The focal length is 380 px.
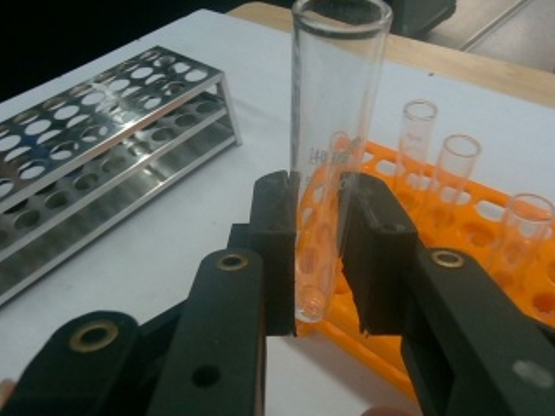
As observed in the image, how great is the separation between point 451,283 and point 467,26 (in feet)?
7.368

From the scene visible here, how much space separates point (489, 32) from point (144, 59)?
6.726 feet

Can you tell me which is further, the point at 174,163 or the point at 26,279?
the point at 174,163

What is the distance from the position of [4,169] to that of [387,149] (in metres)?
0.258

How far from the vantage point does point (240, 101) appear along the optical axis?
0.409m

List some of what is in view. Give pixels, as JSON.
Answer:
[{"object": "glass test tube", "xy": [330, 130]}]

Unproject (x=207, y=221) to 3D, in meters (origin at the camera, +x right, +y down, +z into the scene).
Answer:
(-0.055, 0.010, 0.299)

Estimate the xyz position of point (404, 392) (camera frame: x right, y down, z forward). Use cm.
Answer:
(6.3, 9.1, 18.2)

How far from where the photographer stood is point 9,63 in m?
0.645

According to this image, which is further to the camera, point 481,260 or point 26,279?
point 26,279

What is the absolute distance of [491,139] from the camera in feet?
1.046

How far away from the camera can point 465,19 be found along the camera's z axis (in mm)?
1940

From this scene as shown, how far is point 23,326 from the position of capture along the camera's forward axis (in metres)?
0.256

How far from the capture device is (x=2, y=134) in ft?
0.933

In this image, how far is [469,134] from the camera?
327 mm

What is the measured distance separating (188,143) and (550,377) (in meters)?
0.313

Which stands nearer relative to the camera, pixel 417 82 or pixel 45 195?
pixel 45 195

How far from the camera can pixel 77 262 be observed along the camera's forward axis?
287 millimetres
